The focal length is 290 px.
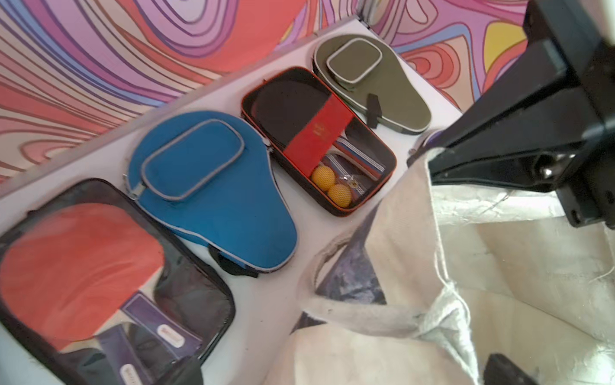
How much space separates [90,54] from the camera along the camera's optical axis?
44.2 centimetres

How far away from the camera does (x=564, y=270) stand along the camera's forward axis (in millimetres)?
234

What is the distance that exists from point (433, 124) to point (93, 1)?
589mm

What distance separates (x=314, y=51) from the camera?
2.106 ft

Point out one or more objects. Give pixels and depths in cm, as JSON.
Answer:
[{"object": "olive case", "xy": [371, 76], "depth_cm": 63.7}]

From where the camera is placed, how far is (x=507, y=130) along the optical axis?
0.128m

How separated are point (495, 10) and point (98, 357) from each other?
0.837 meters

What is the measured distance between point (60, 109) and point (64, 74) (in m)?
0.049

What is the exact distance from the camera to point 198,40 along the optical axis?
0.540m

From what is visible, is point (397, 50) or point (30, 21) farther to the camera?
point (397, 50)

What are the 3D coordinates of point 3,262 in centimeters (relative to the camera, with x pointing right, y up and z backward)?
(-35.3, -7.9, -38.0)

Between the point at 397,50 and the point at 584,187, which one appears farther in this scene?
the point at 397,50

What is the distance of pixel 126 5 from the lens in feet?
1.429

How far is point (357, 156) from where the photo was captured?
525 millimetres

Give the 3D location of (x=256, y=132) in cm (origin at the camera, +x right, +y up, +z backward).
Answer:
(-8.2, 9.3, -50.7)

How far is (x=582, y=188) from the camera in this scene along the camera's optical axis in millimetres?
138

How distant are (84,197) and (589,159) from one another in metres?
0.525

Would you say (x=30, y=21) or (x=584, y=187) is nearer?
(x=584, y=187)
